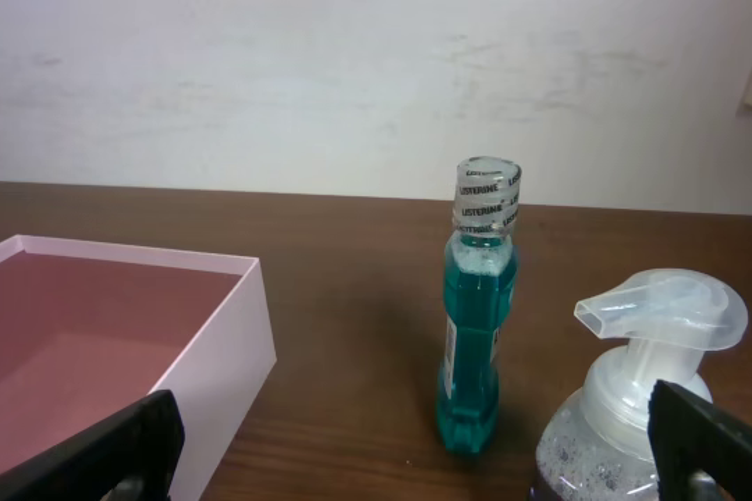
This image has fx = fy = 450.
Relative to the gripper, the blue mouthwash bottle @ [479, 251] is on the right.
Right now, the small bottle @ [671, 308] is 9.7 centimeters from the gripper tips.
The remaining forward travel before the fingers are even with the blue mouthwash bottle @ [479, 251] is 12.5 centimeters.
